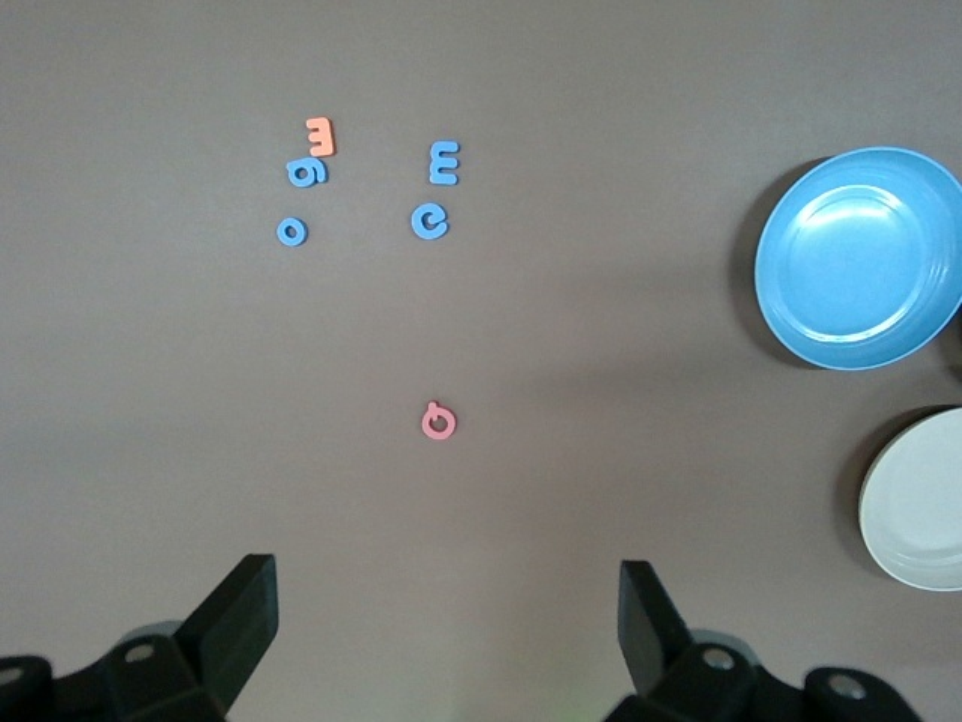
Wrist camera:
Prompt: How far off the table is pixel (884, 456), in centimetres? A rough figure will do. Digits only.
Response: 2

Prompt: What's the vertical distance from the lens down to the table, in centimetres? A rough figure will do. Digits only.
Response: 55

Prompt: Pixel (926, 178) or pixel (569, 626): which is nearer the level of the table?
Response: pixel (569, 626)

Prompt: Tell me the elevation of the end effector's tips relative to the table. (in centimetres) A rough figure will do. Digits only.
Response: 40

